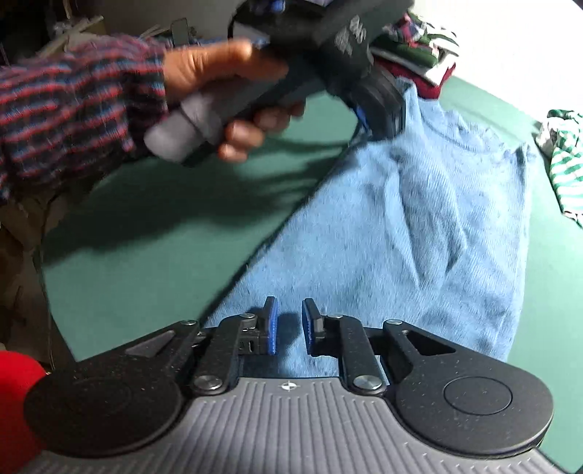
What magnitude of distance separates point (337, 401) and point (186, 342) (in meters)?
0.048

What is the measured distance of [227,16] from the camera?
634 millimetres

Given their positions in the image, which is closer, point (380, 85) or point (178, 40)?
point (380, 85)

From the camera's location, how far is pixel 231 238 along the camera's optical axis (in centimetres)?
23.8

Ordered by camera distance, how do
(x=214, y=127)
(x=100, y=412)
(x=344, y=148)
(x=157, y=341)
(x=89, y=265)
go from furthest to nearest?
(x=344, y=148) > (x=89, y=265) > (x=214, y=127) > (x=157, y=341) > (x=100, y=412)

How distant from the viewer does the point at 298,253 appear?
194 mm

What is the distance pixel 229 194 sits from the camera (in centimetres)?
26.7

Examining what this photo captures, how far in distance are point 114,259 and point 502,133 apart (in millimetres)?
578

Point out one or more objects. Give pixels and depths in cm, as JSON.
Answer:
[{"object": "sweater", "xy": [401, 226], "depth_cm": 19.4}]

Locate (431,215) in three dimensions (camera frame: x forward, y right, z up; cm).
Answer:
(18.9, 10.8, 1.7)

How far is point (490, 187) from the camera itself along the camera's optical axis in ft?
0.741

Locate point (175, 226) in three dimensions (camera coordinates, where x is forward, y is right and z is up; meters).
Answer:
(0.248, -0.112, 0.011)

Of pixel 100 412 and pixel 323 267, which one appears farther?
pixel 323 267

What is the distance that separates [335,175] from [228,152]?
0.105 metres

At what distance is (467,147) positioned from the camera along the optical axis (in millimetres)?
289

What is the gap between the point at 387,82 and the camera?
131 millimetres

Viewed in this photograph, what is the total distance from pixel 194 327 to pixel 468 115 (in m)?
0.488

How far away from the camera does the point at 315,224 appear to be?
8.10 inches
